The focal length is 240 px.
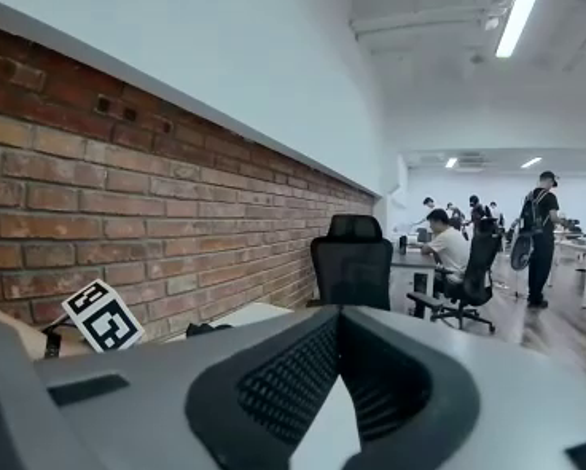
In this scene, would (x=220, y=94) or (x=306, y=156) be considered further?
(x=306, y=156)

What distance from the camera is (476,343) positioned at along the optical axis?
0.245 ft

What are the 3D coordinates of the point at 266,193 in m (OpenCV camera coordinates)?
(-0.122, -0.184, 1.095)

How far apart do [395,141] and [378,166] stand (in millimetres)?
606

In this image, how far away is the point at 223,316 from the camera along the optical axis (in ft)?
3.044

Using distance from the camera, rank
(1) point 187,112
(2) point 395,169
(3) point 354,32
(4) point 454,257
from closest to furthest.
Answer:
(1) point 187,112 < (3) point 354,32 < (4) point 454,257 < (2) point 395,169

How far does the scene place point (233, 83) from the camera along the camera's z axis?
0.638 m

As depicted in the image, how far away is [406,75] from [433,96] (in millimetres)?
483

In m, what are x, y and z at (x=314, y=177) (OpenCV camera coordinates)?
(0.129, -0.357, 1.482)

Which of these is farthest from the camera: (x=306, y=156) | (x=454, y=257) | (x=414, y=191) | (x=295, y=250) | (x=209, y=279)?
(x=414, y=191)

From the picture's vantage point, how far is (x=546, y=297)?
2.140 metres

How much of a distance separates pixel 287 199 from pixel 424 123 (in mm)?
2519

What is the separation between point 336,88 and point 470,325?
2.540m

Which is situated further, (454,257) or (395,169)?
(395,169)

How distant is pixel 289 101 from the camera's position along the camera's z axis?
2.958ft

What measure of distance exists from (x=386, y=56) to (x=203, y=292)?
9.287ft

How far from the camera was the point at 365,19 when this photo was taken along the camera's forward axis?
139.0 cm

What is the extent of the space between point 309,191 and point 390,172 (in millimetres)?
2007

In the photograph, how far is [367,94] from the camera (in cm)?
199.3

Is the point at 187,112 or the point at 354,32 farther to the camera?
the point at 354,32

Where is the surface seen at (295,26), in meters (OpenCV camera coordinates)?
(-0.033, -0.924, 0.840)

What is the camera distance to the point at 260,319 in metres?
0.912

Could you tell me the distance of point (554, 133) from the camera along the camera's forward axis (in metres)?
1.718
